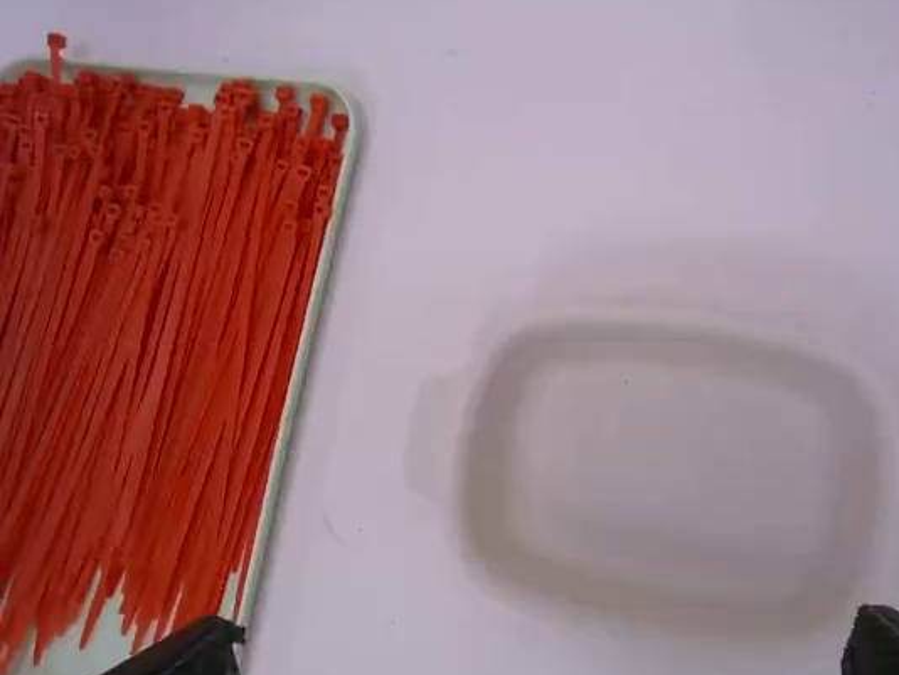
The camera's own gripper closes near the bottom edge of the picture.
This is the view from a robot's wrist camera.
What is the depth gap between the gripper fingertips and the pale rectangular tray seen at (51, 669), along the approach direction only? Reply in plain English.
In the pointing direction, the distance still to close between the jaws and the pale rectangular tray seen at (51, 669) is 20.0 centimetres.
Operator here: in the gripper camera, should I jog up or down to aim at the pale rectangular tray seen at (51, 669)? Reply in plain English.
In this camera frame, the fingers aim at the pale rectangular tray seen at (51, 669) once they move down.
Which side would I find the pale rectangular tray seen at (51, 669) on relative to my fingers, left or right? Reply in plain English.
Compared with the jaws, the pale rectangular tray seen at (51, 669) is off to the left.
